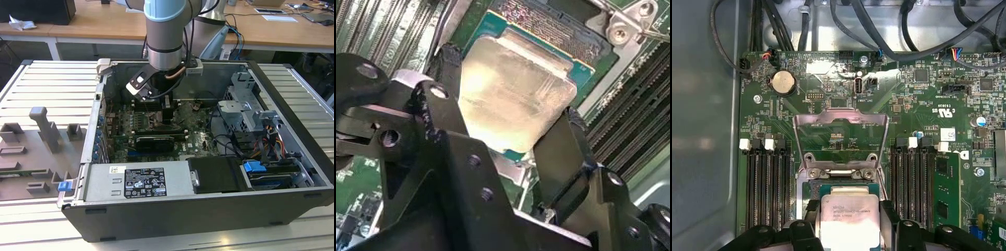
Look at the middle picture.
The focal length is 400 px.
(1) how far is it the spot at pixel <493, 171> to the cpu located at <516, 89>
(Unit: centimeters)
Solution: 6.2 cm
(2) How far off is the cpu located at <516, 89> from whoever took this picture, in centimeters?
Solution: 14.3 cm
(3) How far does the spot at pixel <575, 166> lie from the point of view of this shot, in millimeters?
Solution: 131 mm
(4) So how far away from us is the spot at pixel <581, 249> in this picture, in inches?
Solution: 3.6 in
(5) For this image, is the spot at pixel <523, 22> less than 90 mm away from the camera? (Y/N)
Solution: N
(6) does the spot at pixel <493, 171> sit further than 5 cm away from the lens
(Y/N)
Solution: Y
